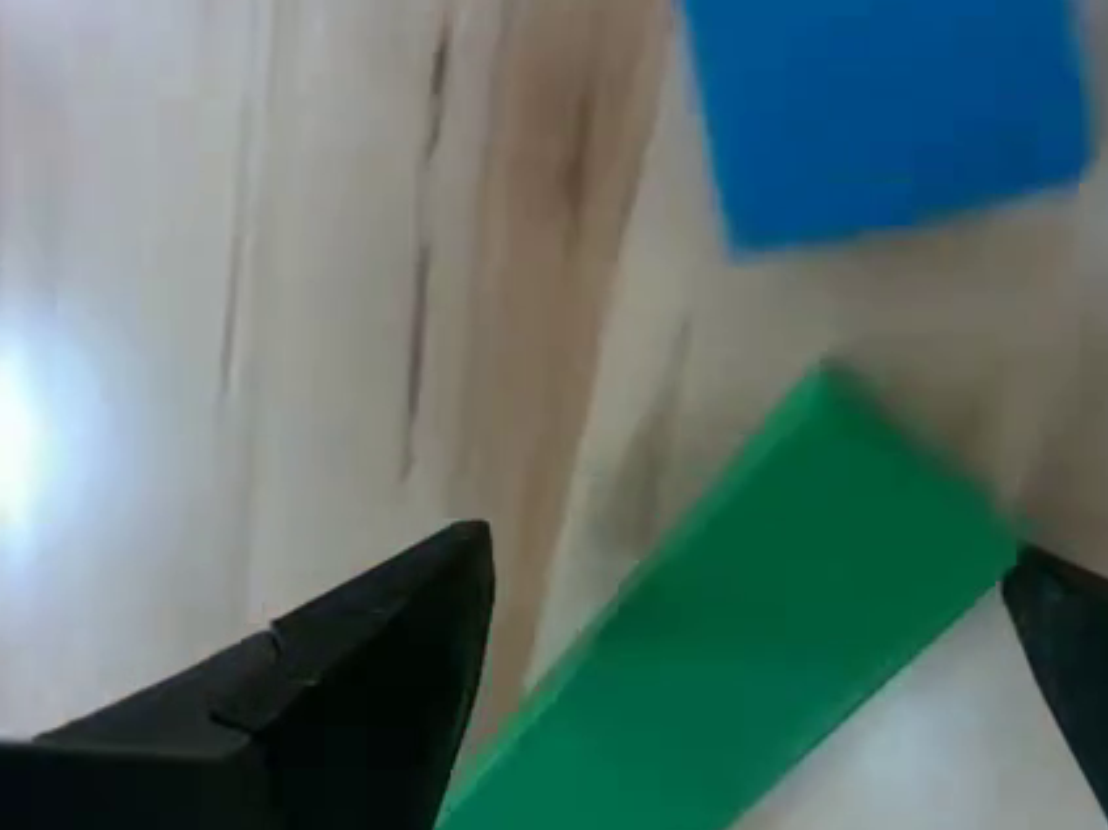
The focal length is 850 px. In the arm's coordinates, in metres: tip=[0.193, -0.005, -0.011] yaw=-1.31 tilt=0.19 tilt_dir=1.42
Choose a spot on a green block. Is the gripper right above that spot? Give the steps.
Green block: pixel (844, 545)
Where the gripper would land: (745, 559)
Error right in the picture ~ 0.012 m
Error up in the picture ~ 0.006 m
Picture right, in the arm's axes = (cos(yaw), sin(yaw)) = (cos(-1.31), sin(-1.31)) = (0.258, -0.966)
Picture up, in the arm's axes = (-sin(yaw), cos(yaw)) = (0.966, 0.258)
Move = error right * picture right + error up * picture up = 0.012 * (0.258, -0.966) + 0.006 * (0.966, 0.258) = (0.009, -0.010) m
Target = tip + move = (0.193, -0.005) + (0.009, -0.010) = (0.202, -0.015) m
Length of the move = sqrt(0.009**2 + (-0.010)**2) = 0.013 m
Lined up (within 0.02 m)? 0.013 < 0.02, so yes
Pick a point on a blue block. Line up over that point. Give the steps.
Blue block: pixel (889, 77)
Where the gripper would land: (745, 559)
Error right in the picture ~ 0.013 m
Error up in the picture ~ 0.055 m
Picture right, in the arm's axes = (cos(yaw), sin(yaw)) = (cos(-1.31), sin(-1.31)) = (0.258, -0.966)
Picture up, in the arm's axes = (-sin(yaw), cos(yaw)) = (0.966, 0.258)
Move = error right * picture right + error up * picture up = 0.013 * (0.258, -0.966) + 0.055 * (0.966, 0.258) = (0.056, 0.002) m
Target = tip + move = (0.193, -0.005) + (0.056, 0.002) = (0.249, -0.003) m
Length of the move = sqrt(0.056**2 + 0.002**2) = 0.056 m
Already lined up (within 0.02 m)? 0.056 >= 0.02, so no
